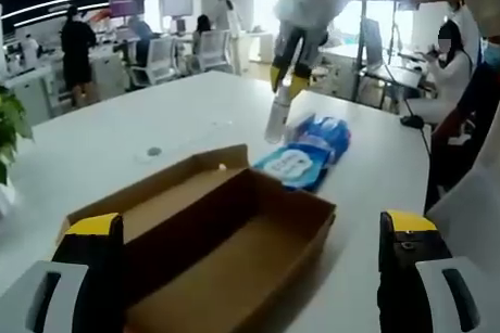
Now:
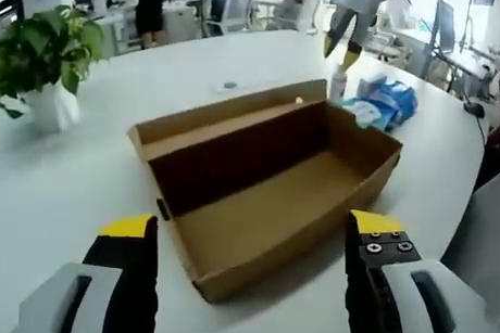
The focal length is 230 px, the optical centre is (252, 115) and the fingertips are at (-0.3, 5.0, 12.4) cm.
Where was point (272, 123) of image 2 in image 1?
[199, 203]
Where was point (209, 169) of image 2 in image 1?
[144, 263]
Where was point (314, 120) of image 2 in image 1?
[240, 190]
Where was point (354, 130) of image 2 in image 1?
[283, 195]
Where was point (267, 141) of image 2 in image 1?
[195, 223]
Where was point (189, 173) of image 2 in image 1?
[126, 270]
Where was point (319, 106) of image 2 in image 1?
[243, 174]
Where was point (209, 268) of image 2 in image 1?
out of view
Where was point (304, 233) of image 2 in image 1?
[258, 311]
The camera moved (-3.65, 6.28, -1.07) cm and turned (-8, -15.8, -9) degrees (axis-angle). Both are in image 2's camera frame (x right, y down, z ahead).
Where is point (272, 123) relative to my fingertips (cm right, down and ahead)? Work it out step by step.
Same point in image 1: (199, 203)
Lens distortion: too large to triangulate
Depth by eye ~ 32.0 cm
Right of the camera = (x - centre x) * depth / focal length = (272 - 252) * 32.0 / 230 = 2.8 cm
Down from the camera = (y - centre y) * depth / focal length = (123 - 115) * 32.0 / 230 = 1.1 cm
Offset = (right, down, depth) - fingertips = (2.8, 1.1, 32.0) - (-0.3, 5.0, 12.4) = (3.1, -3.9, 19.6) cm
Is that point where the fingertips would close? no
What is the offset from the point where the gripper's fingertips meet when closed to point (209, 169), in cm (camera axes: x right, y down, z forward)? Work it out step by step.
Same point in image 1: (144, 263)
Lens distortion: too large to triangulate
Depth by eye ~ 28.9 cm
Right of the camera ~ -5.6 cm
Down from the camera ~ 7.1 cm
Offset = (right, down, depth) - fingertips = (-5.6, 7.1, 28.9) - (-0.3, 5.0, 12.4) = (-5.3, 2.1, 16.5) cm
Is that point where the fingertips would close? no
